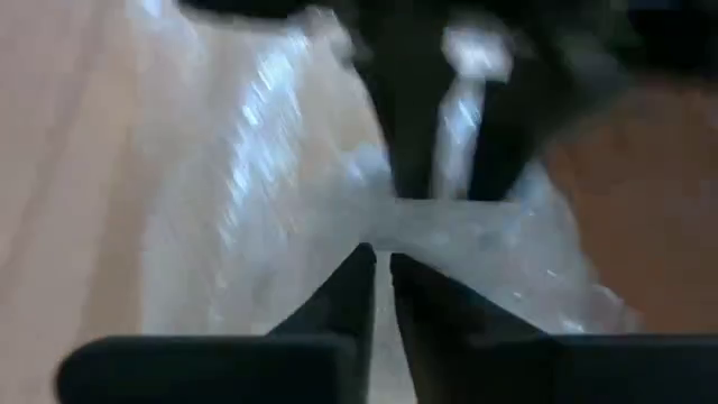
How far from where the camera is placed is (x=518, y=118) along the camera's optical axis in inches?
4.57

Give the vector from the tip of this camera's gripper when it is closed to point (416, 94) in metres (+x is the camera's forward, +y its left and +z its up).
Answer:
(-0.008, -0.005, 0.049)

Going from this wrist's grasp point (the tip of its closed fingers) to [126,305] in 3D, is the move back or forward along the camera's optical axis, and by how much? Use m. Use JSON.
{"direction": "forward", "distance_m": 0.080}

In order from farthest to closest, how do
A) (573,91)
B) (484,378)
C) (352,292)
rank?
(573,91), (352,292), (484,378)

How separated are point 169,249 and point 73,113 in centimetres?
10.3

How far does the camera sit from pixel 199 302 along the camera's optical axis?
0.617 feet

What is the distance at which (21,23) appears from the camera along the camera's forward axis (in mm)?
219

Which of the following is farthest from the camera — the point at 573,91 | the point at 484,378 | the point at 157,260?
the point at 157,260

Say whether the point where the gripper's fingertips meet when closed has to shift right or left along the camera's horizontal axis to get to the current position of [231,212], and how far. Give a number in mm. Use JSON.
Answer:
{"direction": "left", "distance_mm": 83}

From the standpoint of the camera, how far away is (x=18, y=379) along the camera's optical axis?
0.170 metres

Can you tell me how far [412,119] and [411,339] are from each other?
0.199 feet

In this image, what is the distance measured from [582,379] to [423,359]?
40 millimetres

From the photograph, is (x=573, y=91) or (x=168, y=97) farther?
(x=168, y=97)

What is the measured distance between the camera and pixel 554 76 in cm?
10.8

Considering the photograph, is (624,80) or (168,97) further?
(168,97)

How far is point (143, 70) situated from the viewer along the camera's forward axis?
22.9cm

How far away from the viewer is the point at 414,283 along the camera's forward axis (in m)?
0.078

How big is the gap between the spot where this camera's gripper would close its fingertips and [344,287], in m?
0.037

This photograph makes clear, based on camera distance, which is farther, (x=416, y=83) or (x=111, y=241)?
(x=111, y=241)

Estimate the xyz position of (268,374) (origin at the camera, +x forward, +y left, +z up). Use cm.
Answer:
(3.4, 0.9, -1.6)

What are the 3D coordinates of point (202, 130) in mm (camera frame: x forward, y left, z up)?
(220, 96, 44)

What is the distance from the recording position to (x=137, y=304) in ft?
0.621

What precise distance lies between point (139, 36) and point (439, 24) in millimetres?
230

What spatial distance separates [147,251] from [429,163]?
165 millimetres

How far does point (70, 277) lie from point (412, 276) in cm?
19.5

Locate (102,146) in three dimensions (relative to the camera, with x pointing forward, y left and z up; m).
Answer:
(0.210, 0.151, 0.033)

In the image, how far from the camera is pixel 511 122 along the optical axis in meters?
0.118
